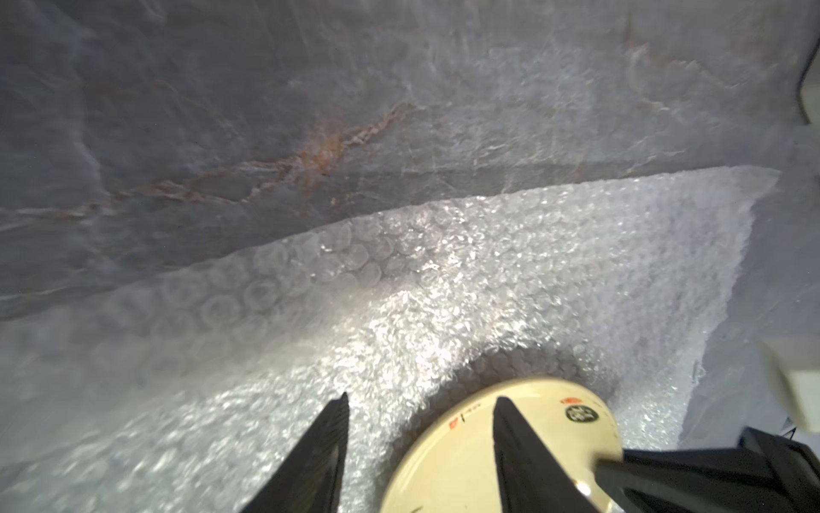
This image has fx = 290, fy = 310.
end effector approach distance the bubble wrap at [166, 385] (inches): 0.5
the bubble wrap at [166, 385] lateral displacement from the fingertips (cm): left 9.2
